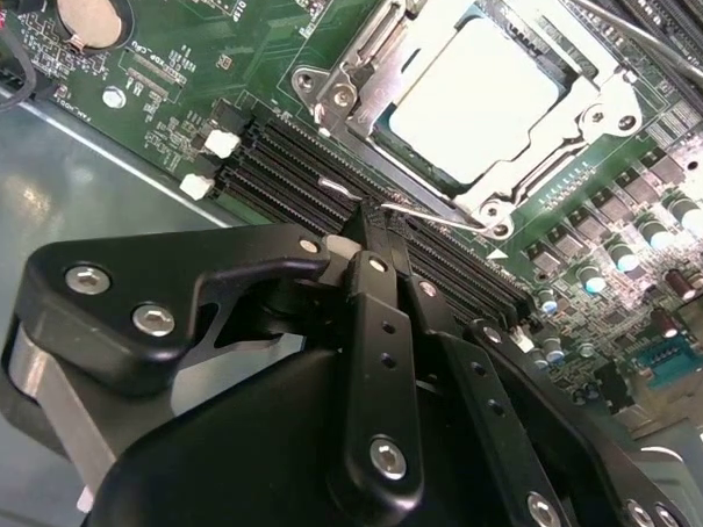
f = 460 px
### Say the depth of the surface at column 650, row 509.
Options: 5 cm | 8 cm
8 cm

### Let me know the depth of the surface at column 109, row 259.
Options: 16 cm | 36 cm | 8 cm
8 cm

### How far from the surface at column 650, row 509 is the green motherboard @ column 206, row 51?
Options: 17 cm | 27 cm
17 cm

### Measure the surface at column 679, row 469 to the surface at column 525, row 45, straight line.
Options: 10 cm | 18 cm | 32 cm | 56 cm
18 cm

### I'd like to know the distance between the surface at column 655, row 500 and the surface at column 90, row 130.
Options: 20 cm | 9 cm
20 cm

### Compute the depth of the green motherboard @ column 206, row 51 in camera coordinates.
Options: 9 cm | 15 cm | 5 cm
15 cm

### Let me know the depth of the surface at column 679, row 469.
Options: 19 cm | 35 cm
19 cm

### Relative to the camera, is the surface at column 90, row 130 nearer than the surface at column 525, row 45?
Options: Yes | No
No

